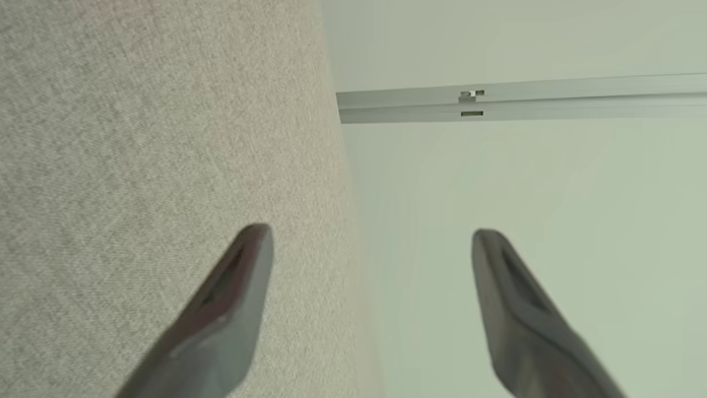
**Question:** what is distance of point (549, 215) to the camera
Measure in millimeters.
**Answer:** 847 millimeters.

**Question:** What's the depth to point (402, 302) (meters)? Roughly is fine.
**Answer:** 1.05 meters.

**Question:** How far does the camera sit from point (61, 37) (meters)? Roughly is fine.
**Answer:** 0.13 meters.

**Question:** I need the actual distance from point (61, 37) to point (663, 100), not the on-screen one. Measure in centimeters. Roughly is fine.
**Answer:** 77 centimeters.

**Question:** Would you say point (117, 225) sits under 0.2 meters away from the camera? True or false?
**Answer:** True.

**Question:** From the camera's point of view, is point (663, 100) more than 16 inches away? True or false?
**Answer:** True.

